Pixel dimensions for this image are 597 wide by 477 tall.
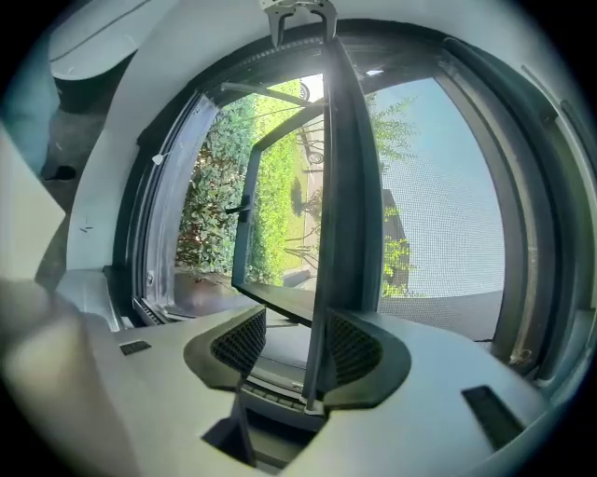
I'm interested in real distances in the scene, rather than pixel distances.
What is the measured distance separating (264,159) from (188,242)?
483 millimetres

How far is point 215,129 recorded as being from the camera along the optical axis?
52.3 centimetres

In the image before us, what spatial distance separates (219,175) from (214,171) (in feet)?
0.108

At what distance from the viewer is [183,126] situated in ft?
0.934

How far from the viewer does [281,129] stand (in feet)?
1.656

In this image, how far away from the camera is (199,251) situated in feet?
1.692

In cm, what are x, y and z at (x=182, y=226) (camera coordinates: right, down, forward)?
(-44.1, -3.6, 46.0)

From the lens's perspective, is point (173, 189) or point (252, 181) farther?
point (252, 181)

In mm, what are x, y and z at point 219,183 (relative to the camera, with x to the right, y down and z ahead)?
(-355, -242, 587)

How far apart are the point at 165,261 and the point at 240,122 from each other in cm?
78.4

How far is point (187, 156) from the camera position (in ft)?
1.135

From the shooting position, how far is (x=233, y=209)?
56.6cm

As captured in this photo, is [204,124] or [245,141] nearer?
[204,124]

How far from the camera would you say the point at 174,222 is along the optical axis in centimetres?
33.7

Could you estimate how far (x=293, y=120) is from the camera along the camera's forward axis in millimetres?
454

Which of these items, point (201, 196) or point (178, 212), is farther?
point (201, 196)

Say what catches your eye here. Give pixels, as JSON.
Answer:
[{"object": "bar", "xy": [340, 185]}]

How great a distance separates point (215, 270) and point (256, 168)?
19.85 inches
